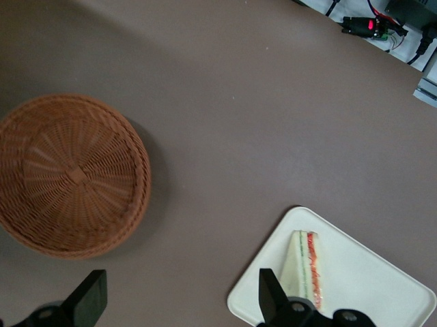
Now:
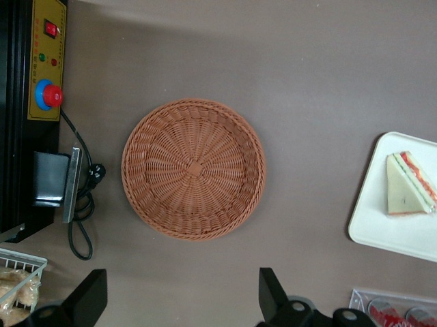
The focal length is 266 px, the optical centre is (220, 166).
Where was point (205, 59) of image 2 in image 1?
[130, 63]
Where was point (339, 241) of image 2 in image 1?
[216, 306]
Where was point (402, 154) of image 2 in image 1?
[309, 234]
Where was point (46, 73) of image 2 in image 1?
out of view
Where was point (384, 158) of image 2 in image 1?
[290, 232]
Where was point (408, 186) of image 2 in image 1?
[299, 271]
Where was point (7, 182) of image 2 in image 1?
out of view
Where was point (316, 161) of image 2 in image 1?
[216, 211]
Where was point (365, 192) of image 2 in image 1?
[259, 262]
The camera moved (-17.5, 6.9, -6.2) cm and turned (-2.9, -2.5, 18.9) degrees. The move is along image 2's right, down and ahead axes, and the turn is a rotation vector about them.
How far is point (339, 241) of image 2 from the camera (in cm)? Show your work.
In image 1: (216, 306)
Lens distortion: small
Corrected for the turn = (216, 306) rotated by (2.9, 2.5, -18.9) degrees = (270, 282)
Parallax in x = 270 - 339 = -69 px
Pixels from centre = 270 - 220 = 50 px
Depth = (focal length * move right - pixels from centre * move ahead) / parallax = (266 * (-17.5) - 50 * (-6.2)) / (-69) = (-4655 - (-310)) / (-69) = -4345 / (-69) = 63.0 cm
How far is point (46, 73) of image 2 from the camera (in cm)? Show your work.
In image 1: out of view, so can't triangulate
Estimated depth: about 48.9 cm
